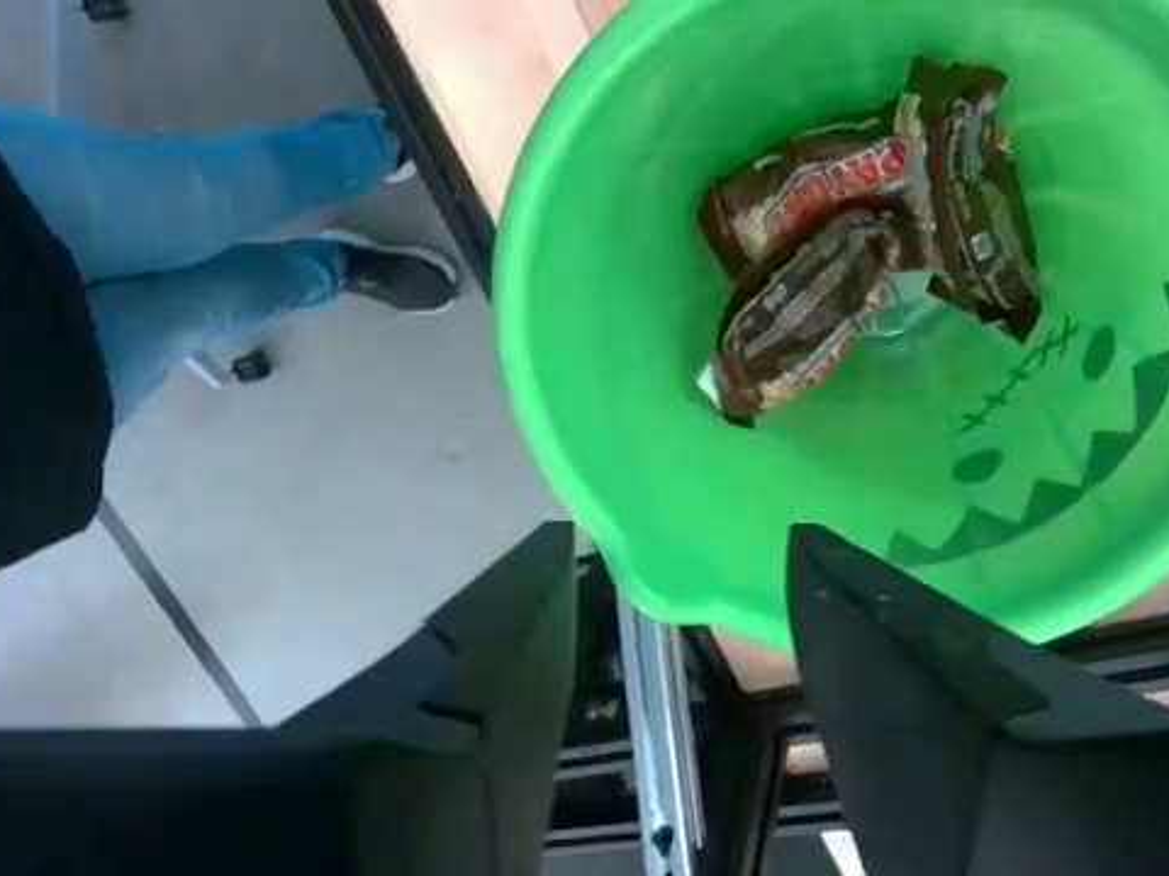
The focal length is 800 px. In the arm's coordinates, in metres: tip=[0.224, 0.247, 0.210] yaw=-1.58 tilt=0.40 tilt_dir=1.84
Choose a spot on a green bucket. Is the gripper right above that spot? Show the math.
Green bucket: at (1038, 465)
Going straight down, the gripper lands at: (867, 263)
Gap right in the picture ≈ 0.056 m
Gap up in the picture ≈ -0.038 m
Picture right, in the arm's axes = (cos(yaw), sin(yaw)) = (cos(-1.58), sin(-1.58)) = (-0.009, -1.000)
Picture up, in the arm's axes = (-sin(yaw), cos(yaw)) = (1.000, -0.009)
Move = gap right × picture right + gap up × picture up = 0.056 × (-0.009, -1.000) + (-0.038) × (1.000, -0.009) = (-0.039, -0.056) m
Goal = tip + move = (0.224, 0.247) + (-0.039, -0.056) = (0.185, 0.191) m
Length of the move = √((-0.039)² + (-0.056)²) = 0.068 m
Lined up (within 0.02 m)? 0.068 ≥ 0.02, so no
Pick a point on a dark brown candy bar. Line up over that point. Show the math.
Dark brown candy bar: at (812, 293)
Going straight down, the gripper lands at: (867, 263)
Gap right in the picture ≈ -0.017 m
Gap up in the picture ≈ -0.011 m
Picture right, in the arm's axes = (cos(yaw), sin(yaw)) = (cos(-1.58), sin(-1.58)) = (-0.009, -1.000)
Picture up, in the arm's axes = (-sin(yaw), cos(yaw)) = (1.000, -0.009)
Move = gap right × picture right + gap up × picture up = -0.017 × (-0.009, -1.000) + (-0.011) × (1.000, -0.009) = (-0.011, 0.017) m
Goal = tip + move = (0.224, 0.247) + (-0.011, 0.017) = (0.213, 0.264) m
Length of the move = √((-0.011)² + 0.017²) = 0.02025 m
Lined up already (within 0.02 m)? 0.02025 ≥ 0.02, so no
